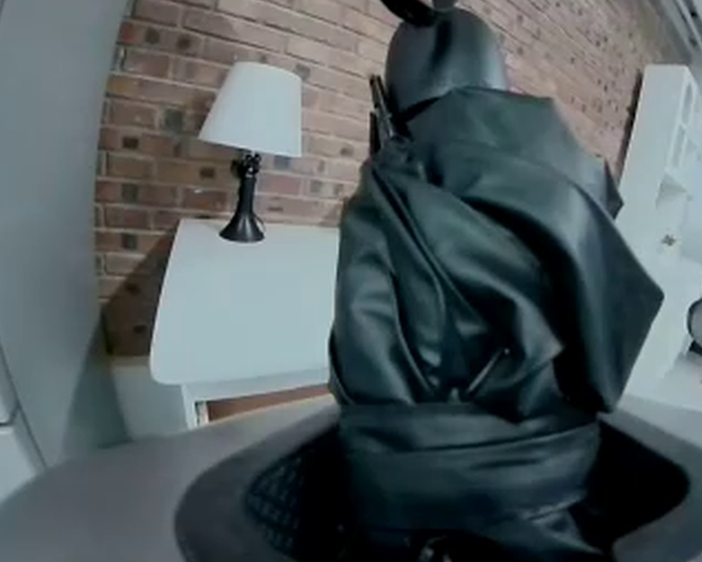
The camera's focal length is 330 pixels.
<question>Estimate how far from the lens the spot at (674, 60) is.
1) 139.8 cm
2) 361.8 cm
3) 224.9 cm
4) 86.9 cm</question>
<answer>1) 139.8 cm</answer>
<question>Between the spot at (475, 153) and the umbrella at pixel (475, 315), what's the distance?
1) 4.1 cm
2) 1.1 cm
3) 2.1 cm</question>
<answer>1) 4.1 cm</answer>
<question>What depth does the camera see the umbrella at pixel (475, 315) at?
1) 7.5 cm
2) 3.7 cm</question>
<answer>1) 7.5 cm</answer>
